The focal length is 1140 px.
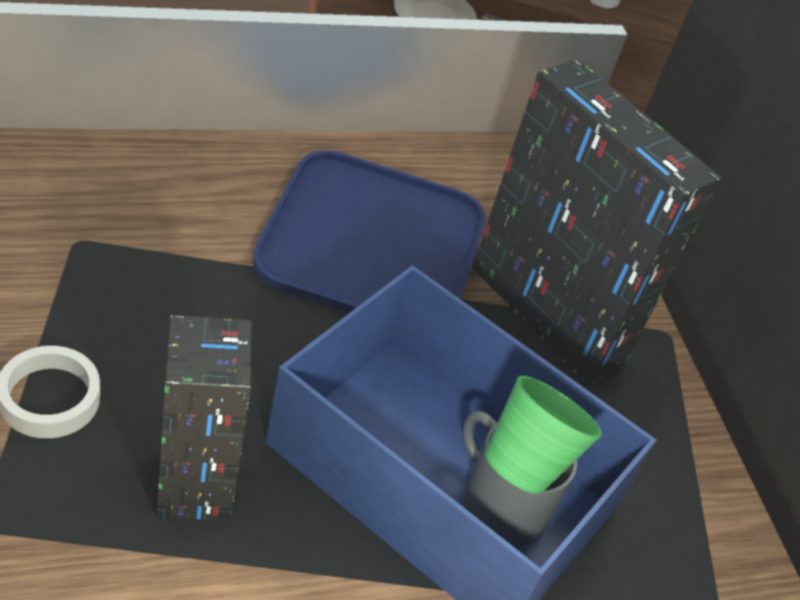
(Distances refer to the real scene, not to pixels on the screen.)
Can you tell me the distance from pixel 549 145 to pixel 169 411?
1.606 feet

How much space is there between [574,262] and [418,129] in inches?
15.45

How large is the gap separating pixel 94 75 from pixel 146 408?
440mm

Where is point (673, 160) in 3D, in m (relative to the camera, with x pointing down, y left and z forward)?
(-0.134, -0.262, 1.091)

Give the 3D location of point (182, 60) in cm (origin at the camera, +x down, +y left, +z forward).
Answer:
(-28.5, 25.8, 135.2)

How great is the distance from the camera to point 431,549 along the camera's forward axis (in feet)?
3.40

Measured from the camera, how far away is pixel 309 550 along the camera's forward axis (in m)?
1.06

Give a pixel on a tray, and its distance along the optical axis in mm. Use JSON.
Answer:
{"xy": [364, 231], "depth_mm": 1361}

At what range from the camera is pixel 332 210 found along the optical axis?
1375mm

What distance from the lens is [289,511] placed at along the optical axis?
1083 mm

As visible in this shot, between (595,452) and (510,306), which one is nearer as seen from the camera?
(595,452)

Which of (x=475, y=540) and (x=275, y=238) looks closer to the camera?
(x=475, y=540)

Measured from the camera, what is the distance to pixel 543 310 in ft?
4.20

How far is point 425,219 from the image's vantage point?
1396mm

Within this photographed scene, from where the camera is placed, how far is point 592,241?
1176 mm

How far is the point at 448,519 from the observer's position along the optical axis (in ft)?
3.26

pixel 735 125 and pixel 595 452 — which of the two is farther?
pixel 735 125

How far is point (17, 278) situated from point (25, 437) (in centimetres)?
20.9
